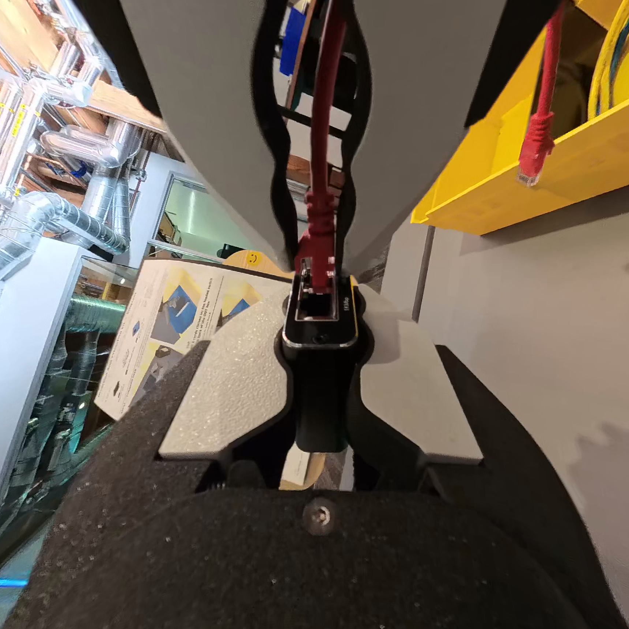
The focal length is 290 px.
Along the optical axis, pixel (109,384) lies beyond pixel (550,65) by 0.41 m.
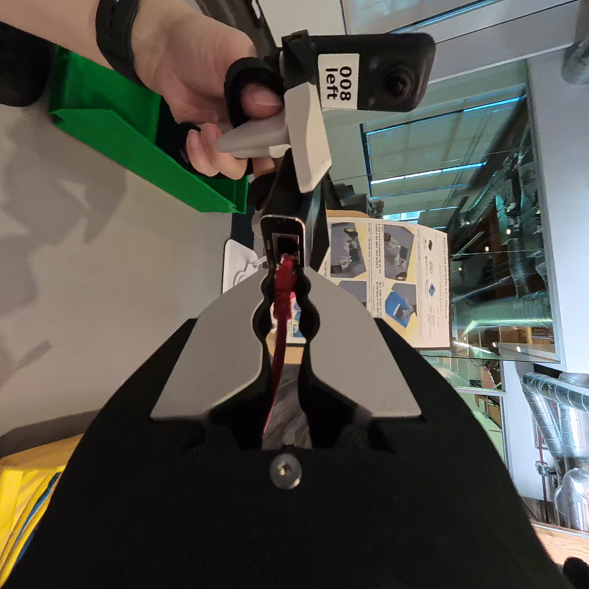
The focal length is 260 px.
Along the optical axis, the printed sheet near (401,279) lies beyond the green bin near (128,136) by 0.29 m.
